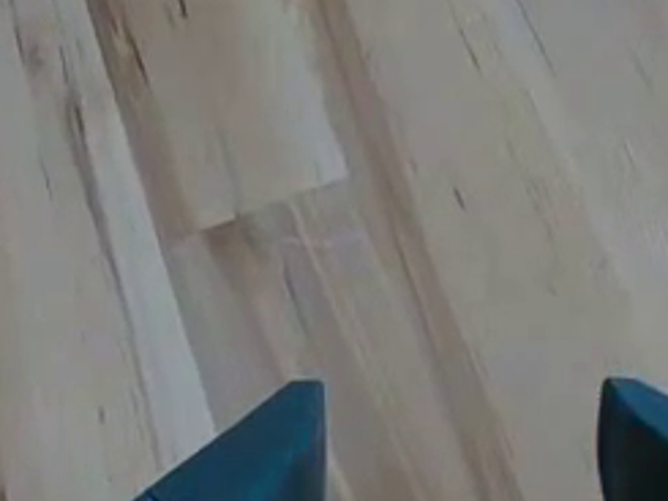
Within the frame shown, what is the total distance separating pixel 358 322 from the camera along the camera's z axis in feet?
0.602

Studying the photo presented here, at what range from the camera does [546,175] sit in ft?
0.620

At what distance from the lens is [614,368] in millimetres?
174

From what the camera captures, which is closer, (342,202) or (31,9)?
(342,202)

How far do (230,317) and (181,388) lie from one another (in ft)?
0.058

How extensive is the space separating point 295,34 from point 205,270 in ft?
0.198

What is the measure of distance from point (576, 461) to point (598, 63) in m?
0.088

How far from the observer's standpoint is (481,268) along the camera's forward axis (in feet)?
0.603

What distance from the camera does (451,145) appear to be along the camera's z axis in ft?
0.637

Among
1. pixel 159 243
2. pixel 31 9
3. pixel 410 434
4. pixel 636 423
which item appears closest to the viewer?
pixel 636 423

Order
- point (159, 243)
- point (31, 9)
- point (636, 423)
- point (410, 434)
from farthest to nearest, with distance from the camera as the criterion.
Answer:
1. point (31, 9)
2. point (159, 243)
3. point (410, 434)
4. point (636, 423)

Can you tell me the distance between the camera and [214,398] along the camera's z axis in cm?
18.2

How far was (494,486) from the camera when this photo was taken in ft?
0.555

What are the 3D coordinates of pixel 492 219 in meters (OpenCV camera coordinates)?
(0.034, -0.007, 0.187)

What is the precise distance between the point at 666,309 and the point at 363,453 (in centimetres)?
6.8

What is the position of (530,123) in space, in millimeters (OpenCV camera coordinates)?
(44, -28, 193)

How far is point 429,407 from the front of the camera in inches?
6.92

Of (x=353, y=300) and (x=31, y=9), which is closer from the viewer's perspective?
(x=353, y=300)

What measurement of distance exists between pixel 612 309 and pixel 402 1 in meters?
0.087

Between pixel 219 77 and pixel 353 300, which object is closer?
pixel 353 300

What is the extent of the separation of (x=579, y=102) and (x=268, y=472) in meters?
0.141

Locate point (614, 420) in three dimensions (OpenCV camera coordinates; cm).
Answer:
(3.2, 1.9, 9.8)

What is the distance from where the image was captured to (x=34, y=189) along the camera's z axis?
20.3 cm
